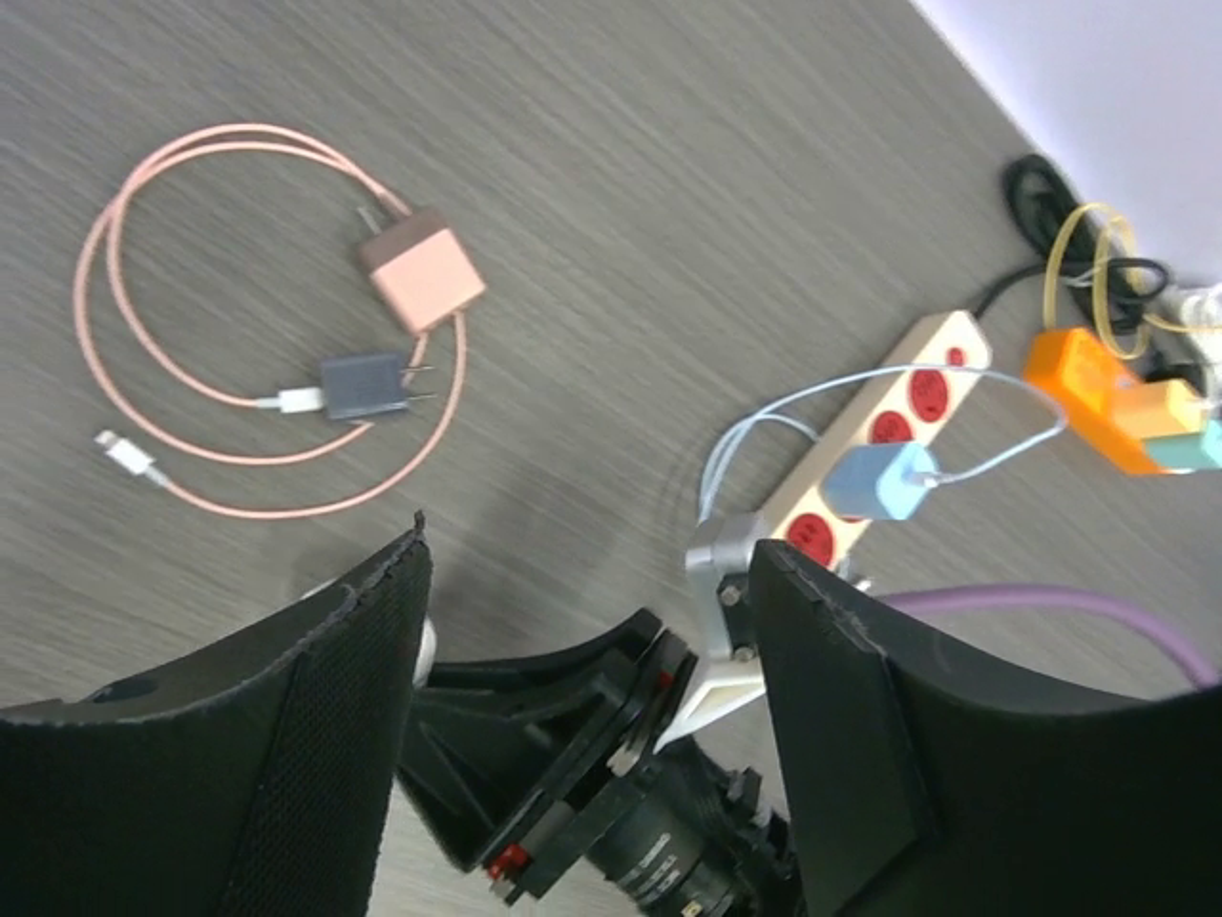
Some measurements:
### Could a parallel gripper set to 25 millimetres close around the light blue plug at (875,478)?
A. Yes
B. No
B

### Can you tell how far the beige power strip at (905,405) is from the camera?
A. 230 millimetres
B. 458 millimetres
B

